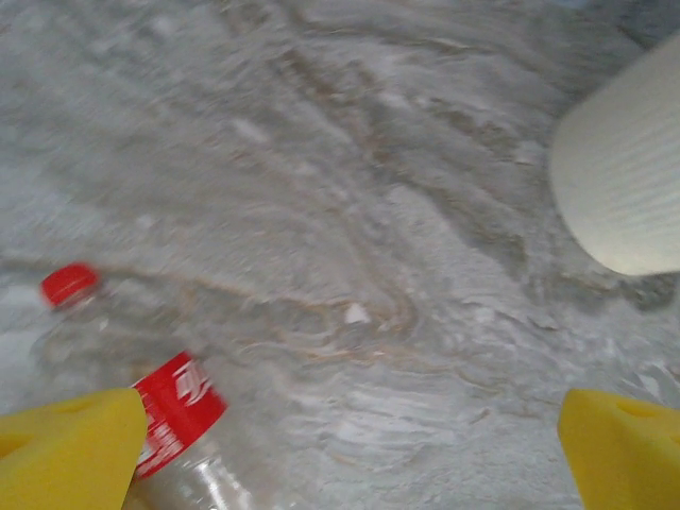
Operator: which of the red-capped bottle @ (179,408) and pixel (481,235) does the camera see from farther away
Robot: Pixel (481,235) is the more distant one.
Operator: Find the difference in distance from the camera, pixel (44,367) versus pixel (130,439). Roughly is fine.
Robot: By about 7 inches.
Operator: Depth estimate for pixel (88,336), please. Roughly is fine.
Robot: It's roughly 11 inches from the lens.
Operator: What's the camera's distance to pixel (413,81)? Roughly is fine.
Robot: I'd estimate 17 inches.
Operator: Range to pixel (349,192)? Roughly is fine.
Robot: I'd say 15 inches.
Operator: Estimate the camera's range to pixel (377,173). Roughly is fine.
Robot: 15 inches.
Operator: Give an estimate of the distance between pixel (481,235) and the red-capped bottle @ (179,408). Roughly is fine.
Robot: ~12 inches
